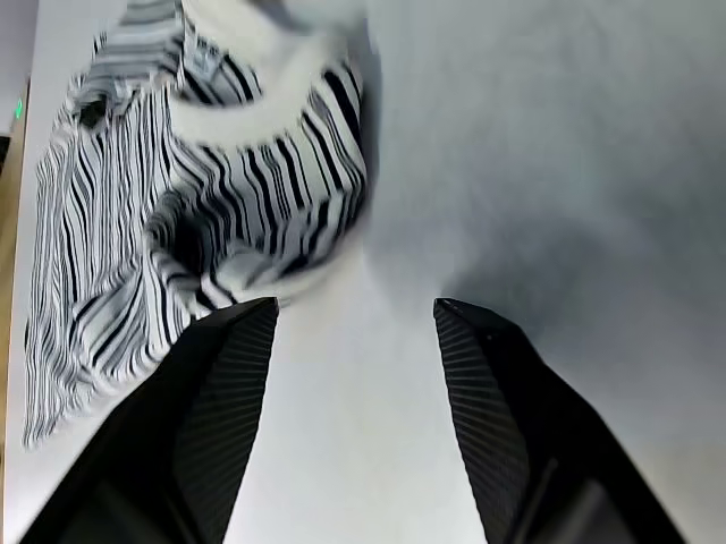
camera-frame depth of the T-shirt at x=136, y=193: 22.2 cm
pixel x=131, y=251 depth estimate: 21.4 cm
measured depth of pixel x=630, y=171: 8.4 cm
